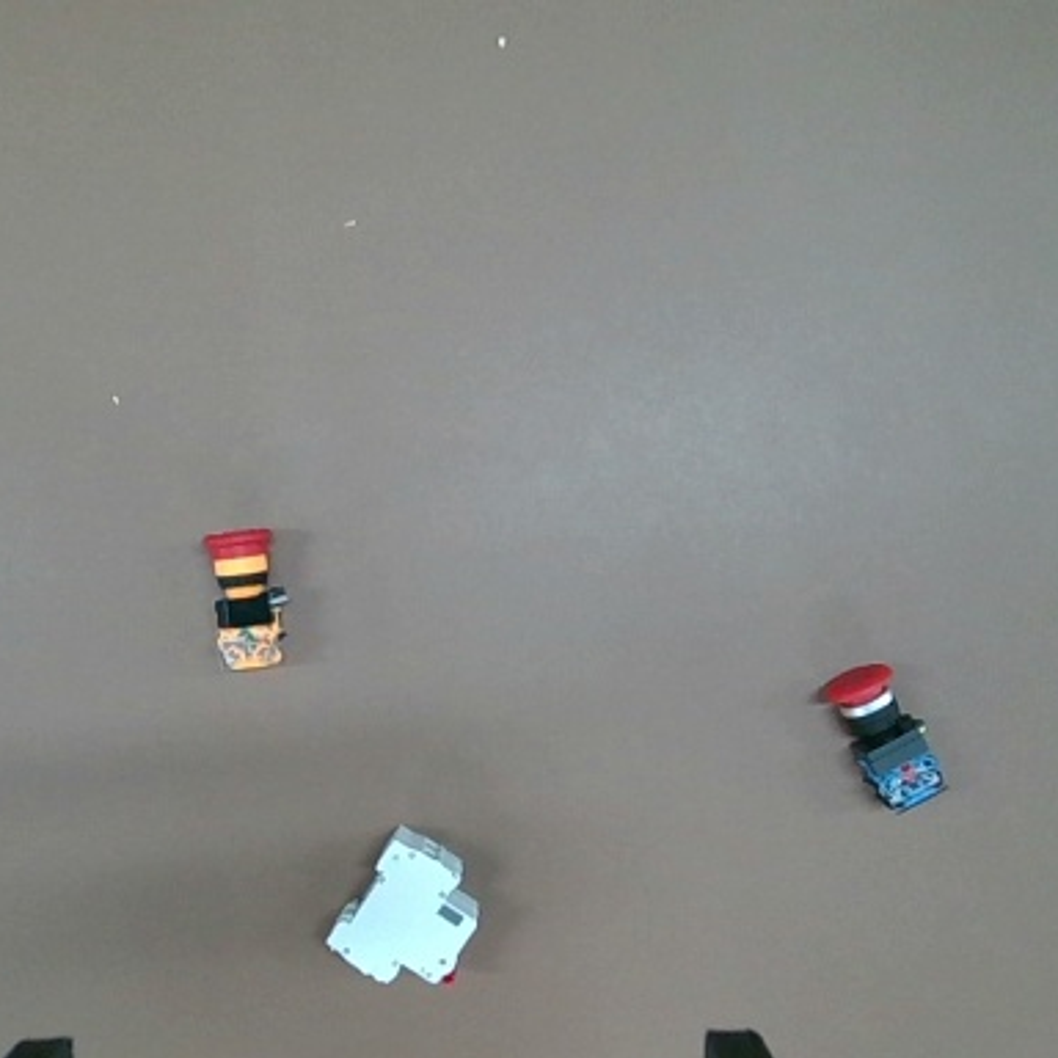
estimated width of the white circuit breaker at [414, 916]: 60 millimeters
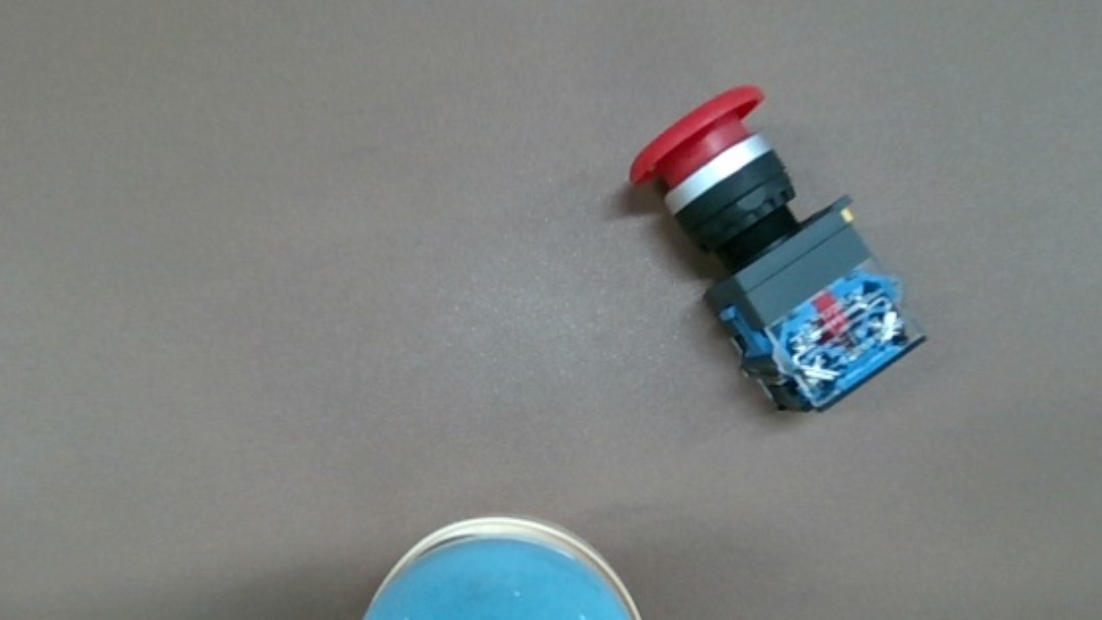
estimated width of the red-capped push button at [713, 127]: 12 millimeters
